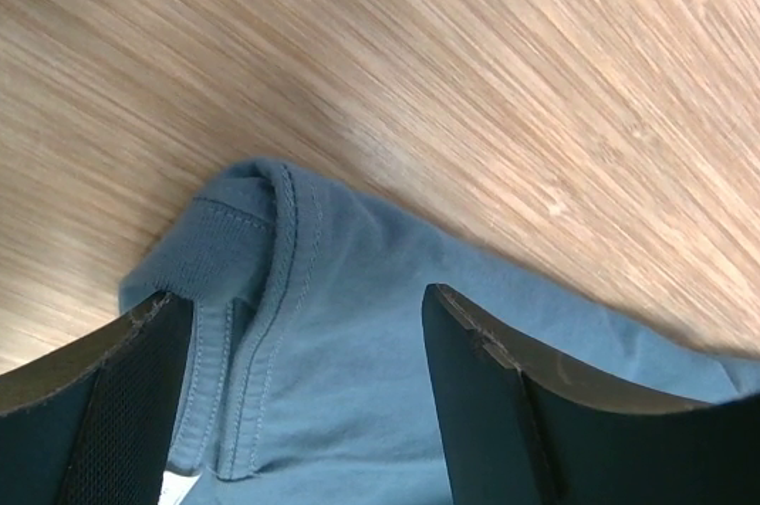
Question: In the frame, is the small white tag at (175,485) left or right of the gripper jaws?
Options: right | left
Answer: left

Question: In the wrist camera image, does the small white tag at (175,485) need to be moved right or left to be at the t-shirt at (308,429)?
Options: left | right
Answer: right

